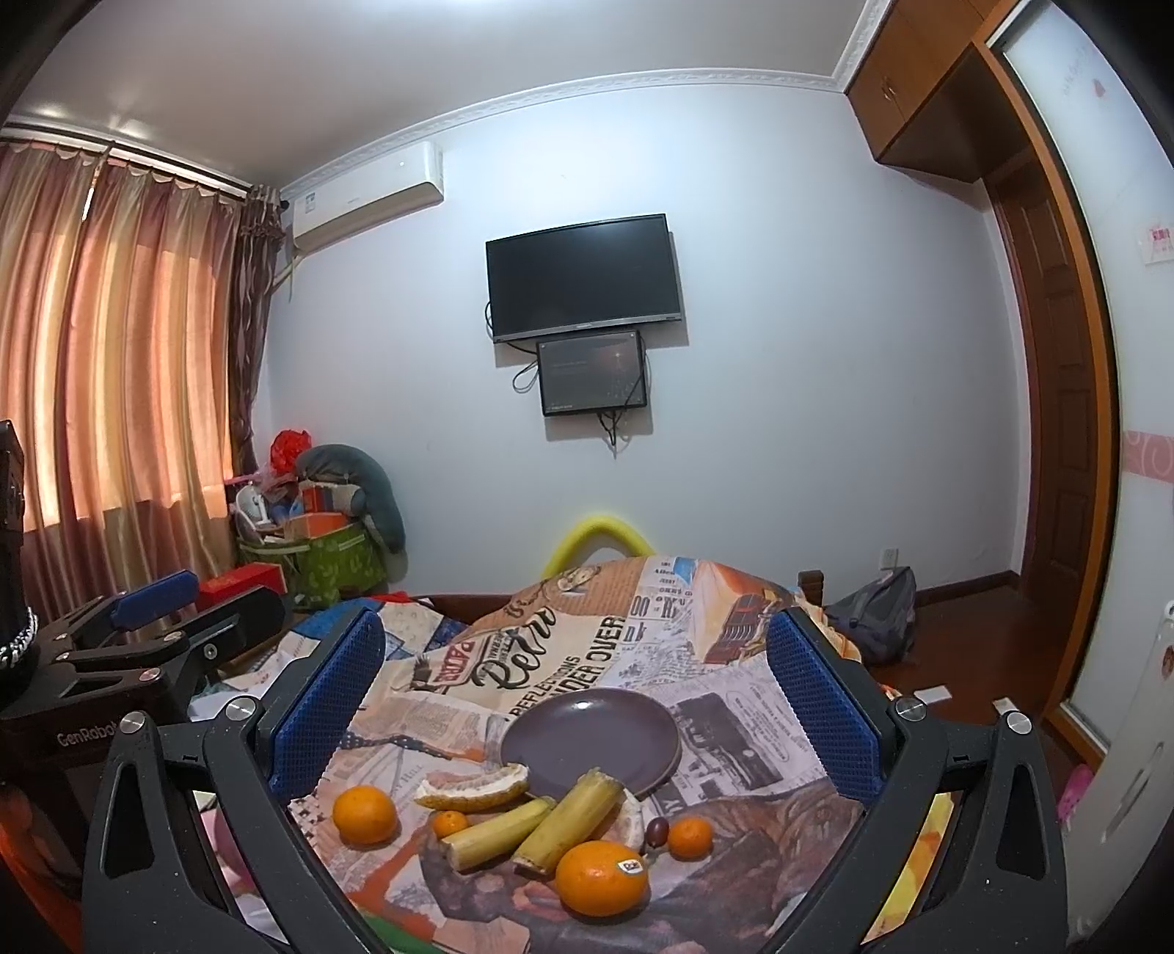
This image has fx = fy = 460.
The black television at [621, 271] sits 1553 mm from the camera.
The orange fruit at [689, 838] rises 31 mm from the bed.
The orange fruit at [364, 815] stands 40 mm high.
